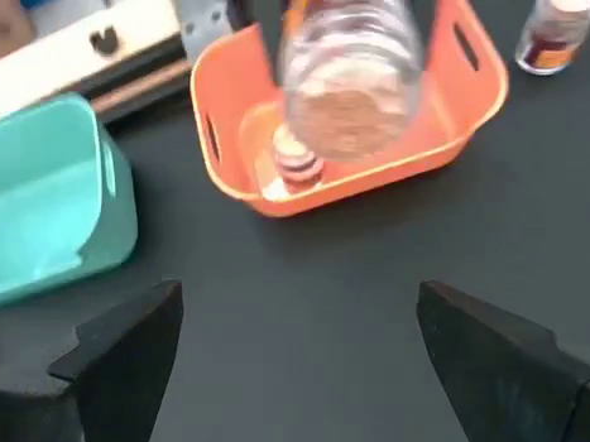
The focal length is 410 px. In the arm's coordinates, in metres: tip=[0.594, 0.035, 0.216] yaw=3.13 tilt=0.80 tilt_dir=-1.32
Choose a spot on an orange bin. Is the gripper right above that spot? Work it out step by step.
Orange bin: at (235, 92)
Where the gripper would land: (356, 370)
Gap right in the image: about -0.081 m
Gap up in the image: about 0.231 m
Image right, in the arm's axes = (cos(yaw), sin(yaw)) = (cos(3.13), sin(3.13)) = (-1.000, 0.012)
Image up, in the arm's axes = (-sin(yaw), cos(yaw)) = (-0.012, -1.000)
Move = gap right * image right + gap up * image up = -0.081 * (-1.000, 0.012) + 0.231 * (-0.012, -1.000) = (0.078, -0.232) m
Goal = tip + move = (0.594, 0.035) + (0.078, -0.232) = (0.672, -0.197) m
Distance to move = sqrt(0.078^2 + (-0.232)^2) = 0.245 m
Lined up (within 0.02 m)? 0.245 >= 0.02, so no
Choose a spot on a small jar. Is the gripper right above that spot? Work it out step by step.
Small jar: at (561, 19)
Where the gripper would land: (356, 370)
Gap right in the image: about 0.169 m
Gap up in the image: about 0.228 m
Image right, in the arm's axes = (cos(yaw), sin(yaw)) = (cos(3.13), sin(3.13)) = (-1.000, 0.012)
Image up, in the arm's axes = (-sin(yaw), cos(yaw)) = (-0.012, -1.000)
Move = gap right * image right + gap up * image up = 0.169 * (-1.000, 0.012) + 0.228 * (-0.012, -1.000) = (-0.172, -0.226) m
Goal = tip + move = (0.594, 0.035) + (-0.172, -0.226) = (0.422, -0.191) m
Distance to move = sqrt((-0.172)^2 + (-0.226)^2) = 0.284 m
Lined up (within 0.02 m)? 0.284 >= 0.02, so no
